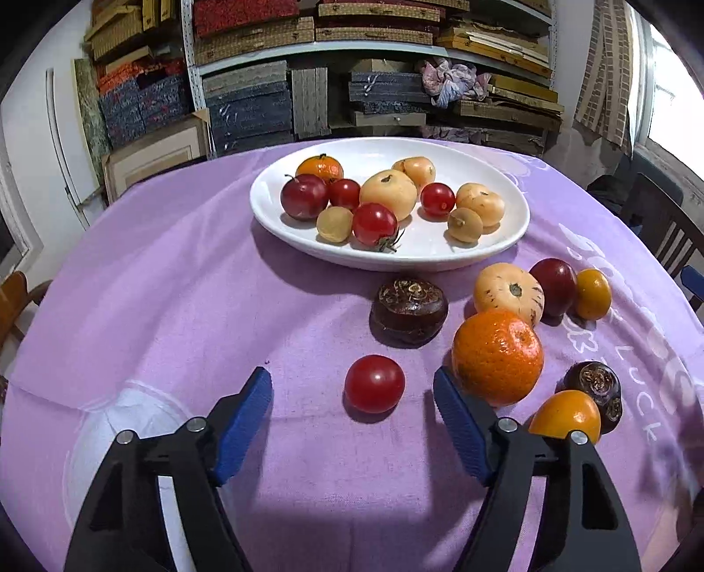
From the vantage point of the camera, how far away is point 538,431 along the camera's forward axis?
0.291 ft

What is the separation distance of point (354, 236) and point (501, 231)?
0.398 ft

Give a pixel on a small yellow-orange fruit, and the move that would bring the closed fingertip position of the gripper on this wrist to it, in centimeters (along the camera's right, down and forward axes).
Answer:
(565, 416), offset (9.3, 1.6, -4.8)

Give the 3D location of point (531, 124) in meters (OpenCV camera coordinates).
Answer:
(0.963, -0.953, 0.992)

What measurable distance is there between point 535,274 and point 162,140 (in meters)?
1.397

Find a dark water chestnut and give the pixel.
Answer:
[595,389]

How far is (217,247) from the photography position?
21.3 cm

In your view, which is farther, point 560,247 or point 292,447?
point 560,247

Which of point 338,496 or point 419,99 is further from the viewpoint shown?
point 419,99

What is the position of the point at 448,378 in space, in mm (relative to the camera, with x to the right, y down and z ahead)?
(38, 32, 101)

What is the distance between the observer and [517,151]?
1.128m

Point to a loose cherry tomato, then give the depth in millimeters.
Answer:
(374, 383), 113 millimeters

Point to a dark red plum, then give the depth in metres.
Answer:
(554, 287), 0.140 metres

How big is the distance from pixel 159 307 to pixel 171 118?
135.4 centimetres

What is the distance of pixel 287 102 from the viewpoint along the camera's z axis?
3.164 feet

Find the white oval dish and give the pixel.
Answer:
(506, 237)

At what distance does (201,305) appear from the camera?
16.9cm

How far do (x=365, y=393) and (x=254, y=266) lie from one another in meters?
0.134

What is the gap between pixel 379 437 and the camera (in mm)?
116

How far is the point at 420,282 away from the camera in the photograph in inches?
6.01

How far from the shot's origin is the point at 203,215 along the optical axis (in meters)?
0.237

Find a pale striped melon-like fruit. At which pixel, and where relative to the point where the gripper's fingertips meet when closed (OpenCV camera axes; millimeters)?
(509, 295), offset (88, -38, 4)
